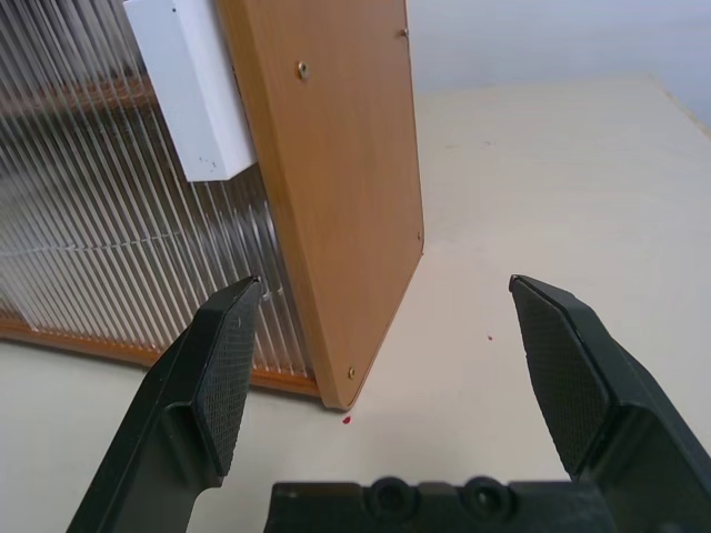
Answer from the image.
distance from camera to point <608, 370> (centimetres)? 7.0 cm
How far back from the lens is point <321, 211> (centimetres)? 16.8 cm
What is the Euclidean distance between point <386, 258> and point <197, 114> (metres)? 0.134 m
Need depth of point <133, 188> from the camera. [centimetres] 17.7 cm
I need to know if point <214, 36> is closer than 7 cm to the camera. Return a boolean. false
